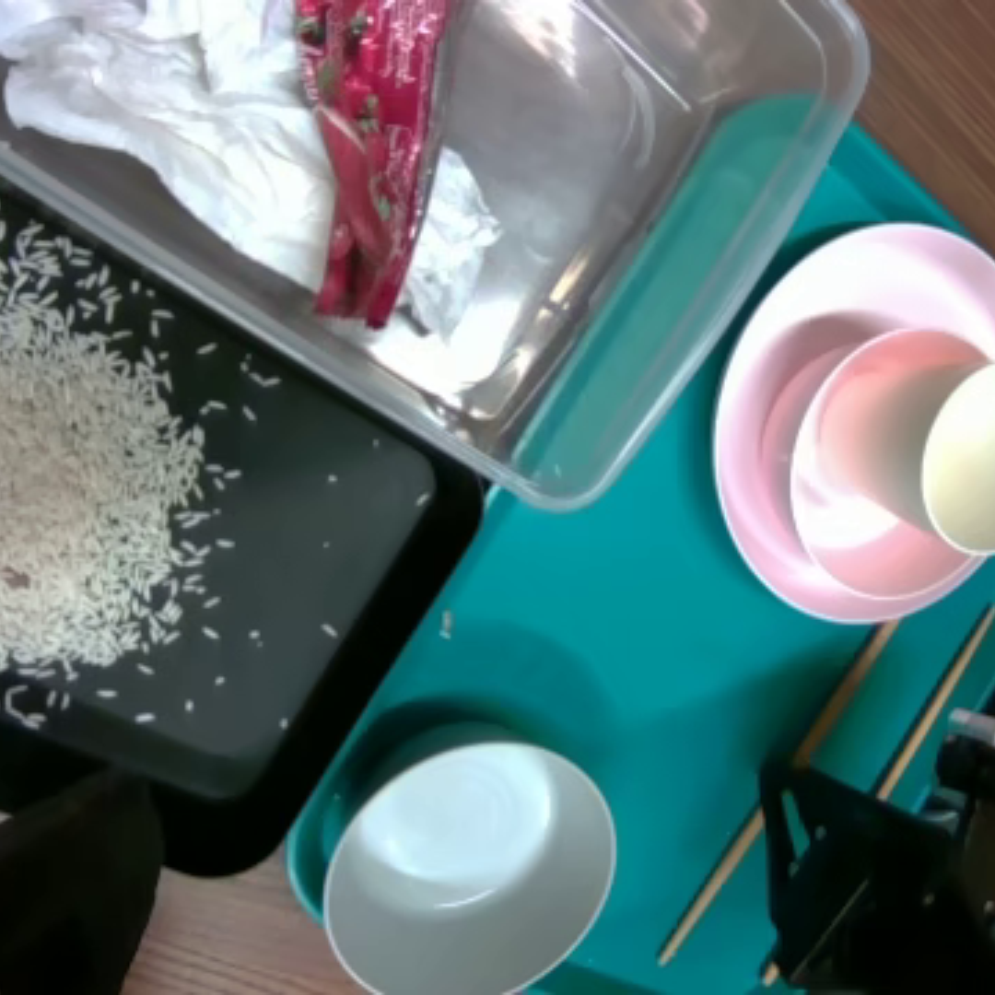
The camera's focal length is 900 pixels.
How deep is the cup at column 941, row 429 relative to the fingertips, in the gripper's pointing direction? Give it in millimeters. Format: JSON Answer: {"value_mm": 247}
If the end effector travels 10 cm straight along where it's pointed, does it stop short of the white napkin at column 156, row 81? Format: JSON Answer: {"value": true}
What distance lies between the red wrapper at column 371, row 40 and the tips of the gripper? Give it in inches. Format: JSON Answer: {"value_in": 10.5}
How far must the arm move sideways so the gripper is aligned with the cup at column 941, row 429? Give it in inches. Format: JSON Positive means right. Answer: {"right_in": 5.2}
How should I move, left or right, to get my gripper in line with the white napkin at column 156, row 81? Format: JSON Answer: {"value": "left"}
